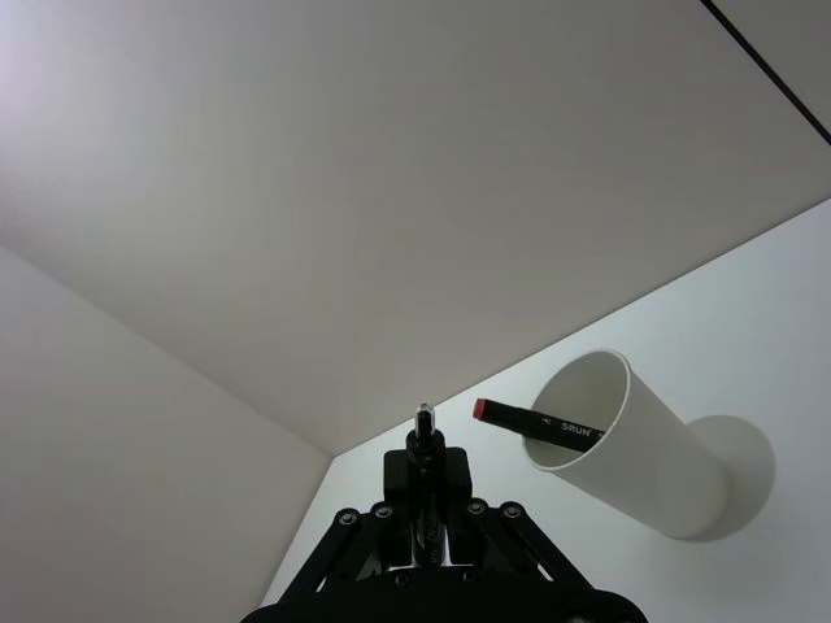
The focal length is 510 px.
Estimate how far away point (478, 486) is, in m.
0.577
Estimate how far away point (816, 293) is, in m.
0.369
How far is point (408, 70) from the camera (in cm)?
45.0
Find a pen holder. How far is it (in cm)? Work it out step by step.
Pixel: (651, 467)
Edges: (587, 492), (673, 413)
Apparent size = sqrt((673 - 587)**2 + (492 - 413)**2) = 117 px
Actual size ~ 7.1 cm
Distance from the camera = focal length * actual size / apparent size = 510 * 7.1 / 117 = 30.9 cm
